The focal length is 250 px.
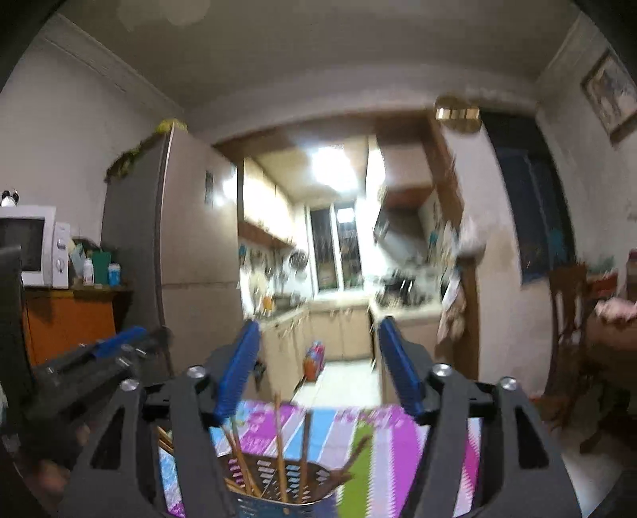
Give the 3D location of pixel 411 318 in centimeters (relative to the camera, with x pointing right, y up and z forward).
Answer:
(60.0, -36.0, 151.2)

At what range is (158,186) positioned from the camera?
0.798 metres

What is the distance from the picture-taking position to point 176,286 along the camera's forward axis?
82.3 centimetres

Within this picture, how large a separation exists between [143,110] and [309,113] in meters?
1.232

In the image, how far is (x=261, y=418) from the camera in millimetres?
537

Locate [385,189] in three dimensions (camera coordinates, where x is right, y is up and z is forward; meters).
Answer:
(0.471, 0.531, 1.653)

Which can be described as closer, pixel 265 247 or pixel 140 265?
pixel 140 265

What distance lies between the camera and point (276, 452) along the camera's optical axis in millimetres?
387

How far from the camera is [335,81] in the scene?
1399mm

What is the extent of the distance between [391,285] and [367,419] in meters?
1.723

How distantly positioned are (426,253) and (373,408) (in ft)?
6.061

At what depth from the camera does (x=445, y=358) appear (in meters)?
1.441

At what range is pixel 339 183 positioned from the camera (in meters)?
3.114

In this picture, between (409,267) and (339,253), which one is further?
(339,253)

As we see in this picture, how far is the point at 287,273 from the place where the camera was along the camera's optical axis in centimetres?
359.0

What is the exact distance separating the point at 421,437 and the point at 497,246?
49.35 inches

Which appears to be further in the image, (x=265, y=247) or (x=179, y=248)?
(x=265, y=247)
